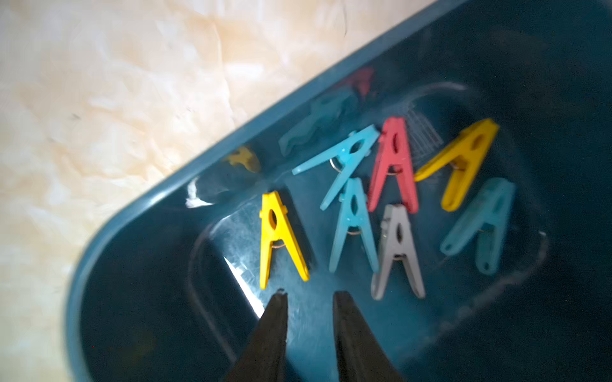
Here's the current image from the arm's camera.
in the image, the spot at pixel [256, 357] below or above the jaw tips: below
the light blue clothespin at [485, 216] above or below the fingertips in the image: above
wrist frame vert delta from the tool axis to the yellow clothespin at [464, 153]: 46 mm up
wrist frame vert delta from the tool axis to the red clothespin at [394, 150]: 47 mm up
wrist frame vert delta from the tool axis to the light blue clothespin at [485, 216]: 11 mm up
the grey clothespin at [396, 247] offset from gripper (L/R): 52 mm right
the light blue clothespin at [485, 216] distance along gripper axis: 55 mm
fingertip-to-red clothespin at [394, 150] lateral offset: 51 mm right
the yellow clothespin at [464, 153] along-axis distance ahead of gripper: 71 mm
